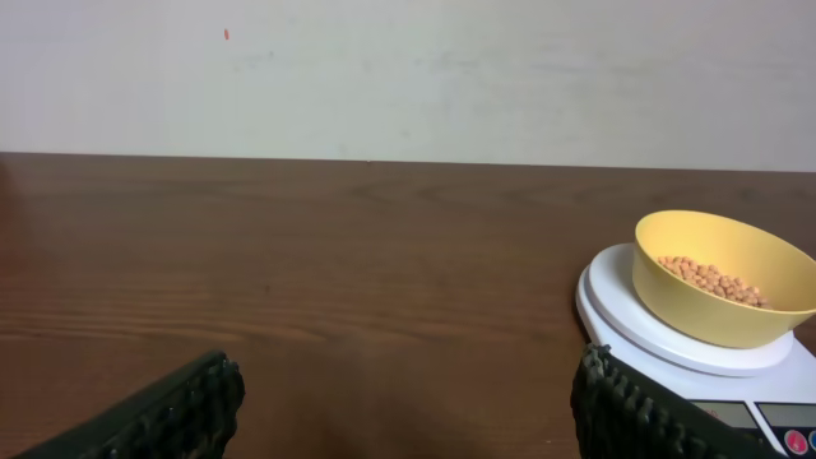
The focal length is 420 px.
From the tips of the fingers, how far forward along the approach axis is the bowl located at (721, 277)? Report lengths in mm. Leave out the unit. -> 209
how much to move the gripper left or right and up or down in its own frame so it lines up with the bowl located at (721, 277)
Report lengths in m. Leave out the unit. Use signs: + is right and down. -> [+0.248, +0.107]
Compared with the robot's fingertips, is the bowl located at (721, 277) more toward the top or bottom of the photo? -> top
